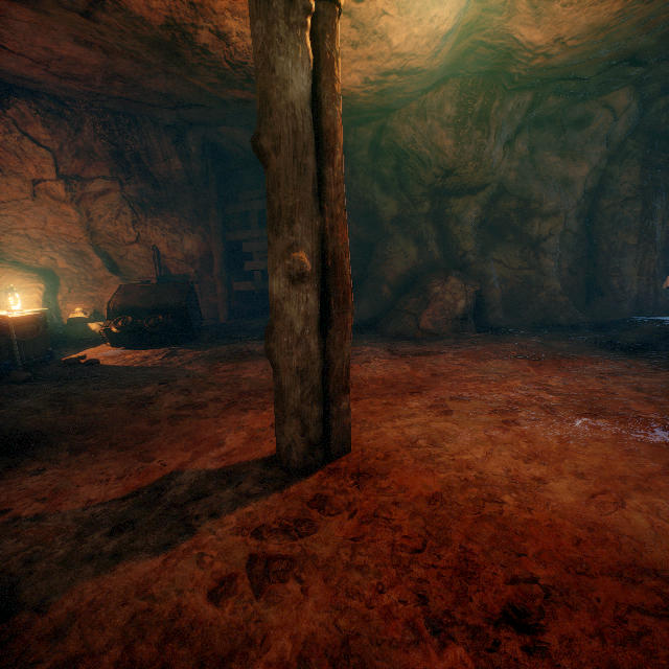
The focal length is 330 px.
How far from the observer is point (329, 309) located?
7.32 ft

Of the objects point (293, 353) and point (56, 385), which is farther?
point (56, 385)

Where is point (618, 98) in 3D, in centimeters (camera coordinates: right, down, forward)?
(600, -498, 707)

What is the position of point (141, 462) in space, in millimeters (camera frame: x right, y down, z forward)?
(-1440, 956, 2498)

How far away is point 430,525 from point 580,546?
68 centimetres

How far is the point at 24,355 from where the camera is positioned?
5375 millimetres

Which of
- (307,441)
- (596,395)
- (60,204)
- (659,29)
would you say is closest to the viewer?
(307,441)

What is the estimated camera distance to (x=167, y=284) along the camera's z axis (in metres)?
7.07

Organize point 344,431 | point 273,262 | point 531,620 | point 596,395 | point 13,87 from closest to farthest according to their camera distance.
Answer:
point 531,620, point 273,262, point 344,431, point 596,395, point 13,87

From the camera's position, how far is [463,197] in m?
7.86

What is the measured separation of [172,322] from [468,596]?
645 centimetres

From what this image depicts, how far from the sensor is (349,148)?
7.91 meters

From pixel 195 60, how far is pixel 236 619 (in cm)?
617

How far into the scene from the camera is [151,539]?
172 cm

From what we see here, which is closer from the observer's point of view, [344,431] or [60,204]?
[344,431]

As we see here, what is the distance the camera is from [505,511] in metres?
1.80

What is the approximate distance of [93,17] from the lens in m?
3.93

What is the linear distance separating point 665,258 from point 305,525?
13.8 metres

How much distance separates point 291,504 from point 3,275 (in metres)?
9.19

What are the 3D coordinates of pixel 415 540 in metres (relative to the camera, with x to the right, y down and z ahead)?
(0.40, 1.02, 1.66)

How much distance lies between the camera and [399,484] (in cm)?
209

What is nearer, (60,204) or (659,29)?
(659,29)

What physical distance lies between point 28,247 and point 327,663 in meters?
11.0
